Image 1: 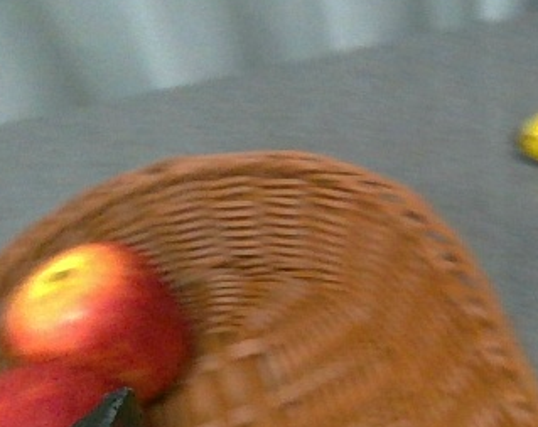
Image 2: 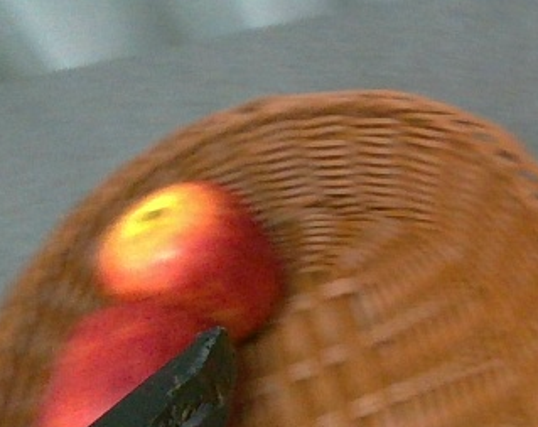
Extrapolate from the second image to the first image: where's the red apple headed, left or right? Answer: left
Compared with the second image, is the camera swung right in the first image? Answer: yes
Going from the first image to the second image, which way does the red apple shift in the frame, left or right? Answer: right
